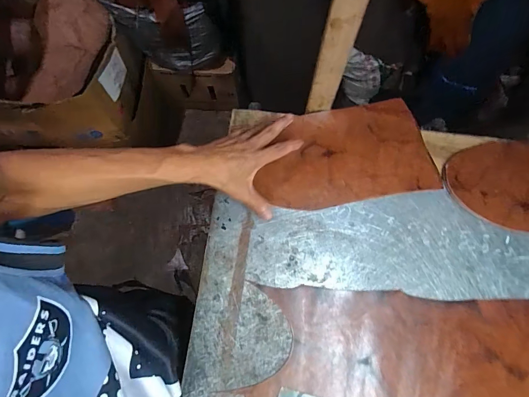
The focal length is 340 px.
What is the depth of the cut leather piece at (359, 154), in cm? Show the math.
Edge pixels: (253, 184), (430, 154)
Actual span ≈ 28.4 cm
Span in pixels = √((430 - 253)² + (184 - 154)²) = 180 px
Depth = focal length × actual span / span in pixels = 340 × 28.4 / 180 = 53.6 cm
